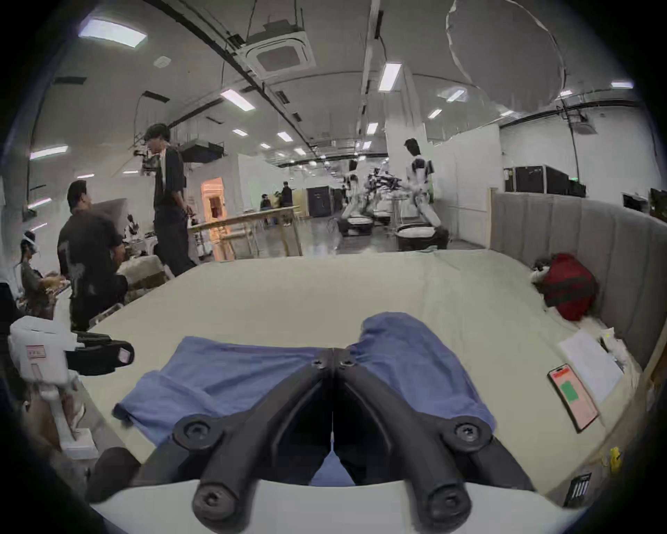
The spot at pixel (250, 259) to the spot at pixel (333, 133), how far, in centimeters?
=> 852 centimeters
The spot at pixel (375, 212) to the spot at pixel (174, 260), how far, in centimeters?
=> 444 centimeters
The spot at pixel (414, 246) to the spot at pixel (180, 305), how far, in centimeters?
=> 240 centimeters
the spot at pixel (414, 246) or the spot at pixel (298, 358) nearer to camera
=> The spot at pixel (298, 358)
